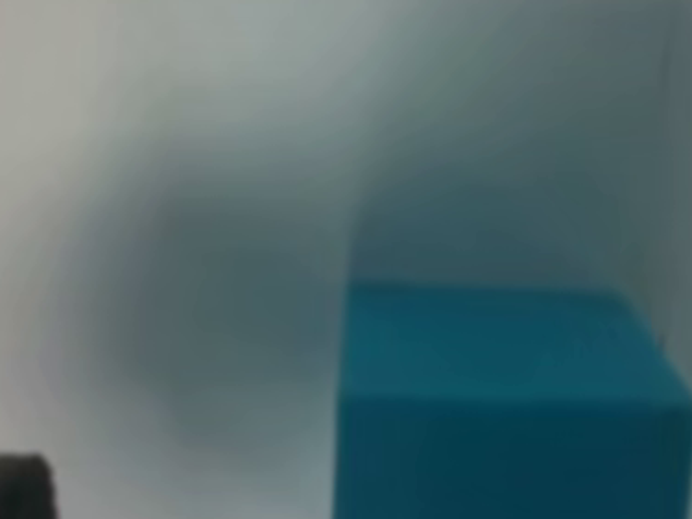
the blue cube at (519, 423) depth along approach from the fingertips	6 mm
